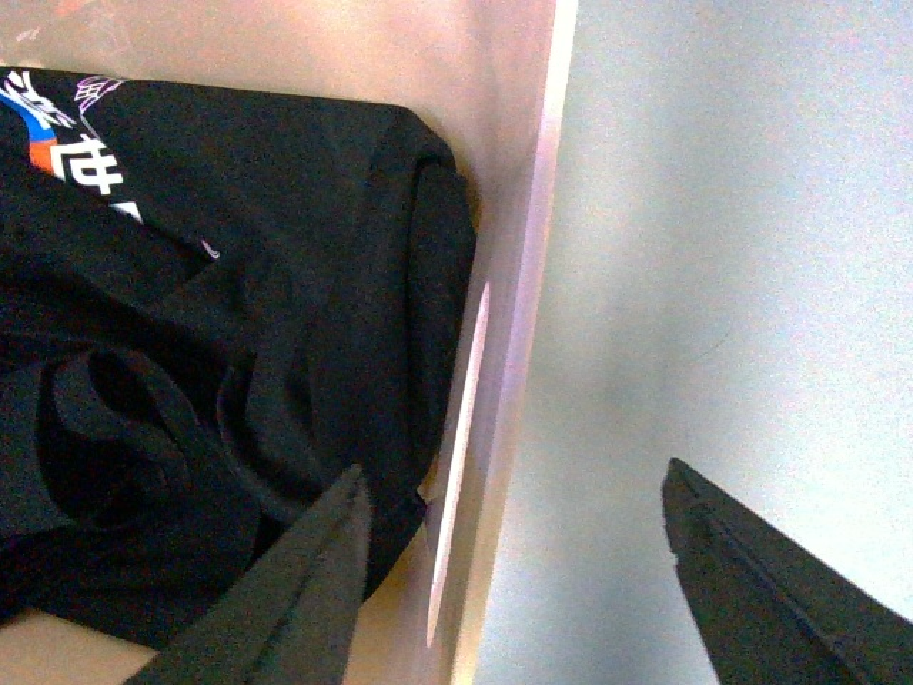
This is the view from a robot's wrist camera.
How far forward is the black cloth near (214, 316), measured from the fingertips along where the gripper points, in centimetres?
Roughly 13.4 centimetres
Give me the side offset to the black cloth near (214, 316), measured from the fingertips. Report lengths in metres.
0.109 metres to the left
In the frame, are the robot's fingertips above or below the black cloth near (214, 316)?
Below
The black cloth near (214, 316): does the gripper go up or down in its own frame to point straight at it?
Down
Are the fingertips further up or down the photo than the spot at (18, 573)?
Up
